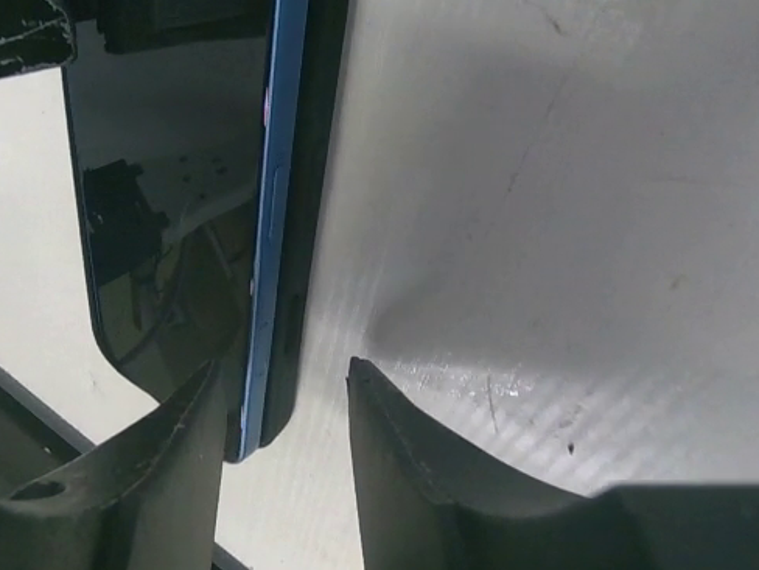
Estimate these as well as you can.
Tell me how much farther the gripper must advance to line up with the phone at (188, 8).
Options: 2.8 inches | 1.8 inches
1.8 inches
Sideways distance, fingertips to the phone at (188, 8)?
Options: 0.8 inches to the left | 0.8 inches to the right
0.8 inches to the left
